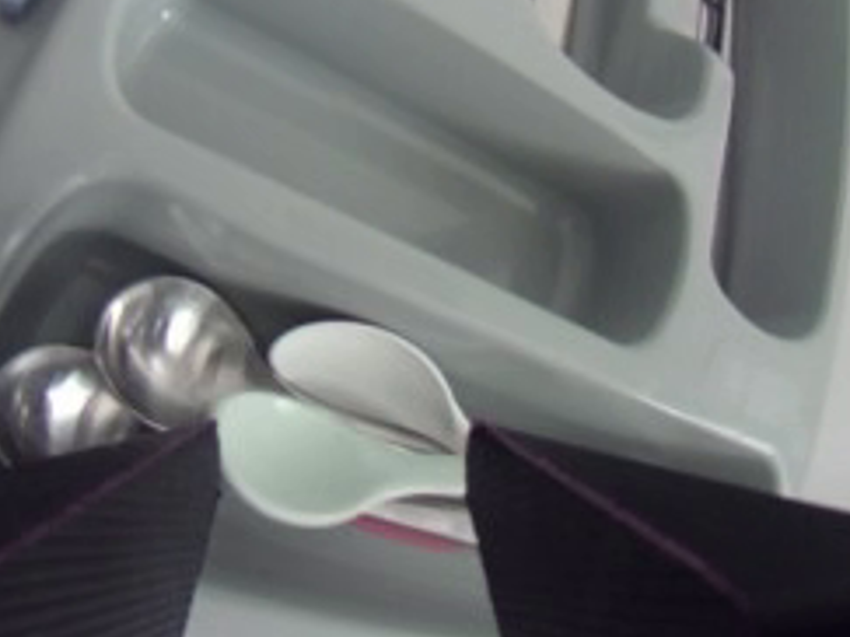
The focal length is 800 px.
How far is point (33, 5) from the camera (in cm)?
15.1
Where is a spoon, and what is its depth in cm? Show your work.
Pixel: (309, 470)
Edge pixels: (315, 526), (350, 423)
Span in pixels = sqrt((350 - 315)^2 + (526 - 423)^2) = 109 px
Physical span: about 2.1 cm
Distance = focal length * physical span / span in pixels = 800 * 2.1 / 109 = 15.4 cm
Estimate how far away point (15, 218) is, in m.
0.109
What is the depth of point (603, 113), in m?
0.154
